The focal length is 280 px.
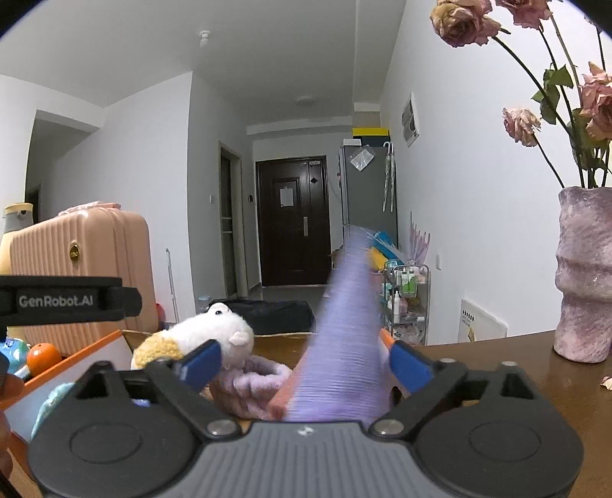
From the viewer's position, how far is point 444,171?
1.343 metres

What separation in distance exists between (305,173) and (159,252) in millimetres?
2763

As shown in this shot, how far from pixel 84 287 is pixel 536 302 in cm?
94.6

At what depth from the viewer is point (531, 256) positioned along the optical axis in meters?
0.655

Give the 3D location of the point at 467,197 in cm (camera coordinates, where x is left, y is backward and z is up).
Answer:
(-72.2, -109.8, 35.4)

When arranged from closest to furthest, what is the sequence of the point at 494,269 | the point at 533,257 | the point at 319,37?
the point at 533,257 → the point at 494,269 → the point at 319,37

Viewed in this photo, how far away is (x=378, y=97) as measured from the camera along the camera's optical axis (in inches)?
114.25

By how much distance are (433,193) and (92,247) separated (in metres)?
1.732

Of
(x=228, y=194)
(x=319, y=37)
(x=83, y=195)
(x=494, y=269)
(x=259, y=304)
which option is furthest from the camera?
(x=228, y=194)

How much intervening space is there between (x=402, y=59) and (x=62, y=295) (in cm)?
247.8

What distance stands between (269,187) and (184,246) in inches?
94.18

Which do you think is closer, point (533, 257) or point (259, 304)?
point (533, 257)

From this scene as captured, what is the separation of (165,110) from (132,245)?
2.815 m

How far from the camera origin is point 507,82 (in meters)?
0.578

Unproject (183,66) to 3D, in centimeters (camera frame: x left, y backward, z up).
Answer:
(123.9, -208.4, 211.5)

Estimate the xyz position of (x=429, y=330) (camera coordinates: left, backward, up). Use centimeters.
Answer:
(-81.3, -174.7, -35.5)

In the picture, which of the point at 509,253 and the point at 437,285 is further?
the point at 437,285

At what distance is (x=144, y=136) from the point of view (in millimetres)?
2374

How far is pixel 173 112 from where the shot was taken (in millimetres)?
2309

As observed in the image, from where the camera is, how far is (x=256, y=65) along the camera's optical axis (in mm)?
2331

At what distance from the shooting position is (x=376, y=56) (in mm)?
2017

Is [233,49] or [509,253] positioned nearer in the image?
[509,253]

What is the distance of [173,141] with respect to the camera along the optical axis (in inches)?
93.10
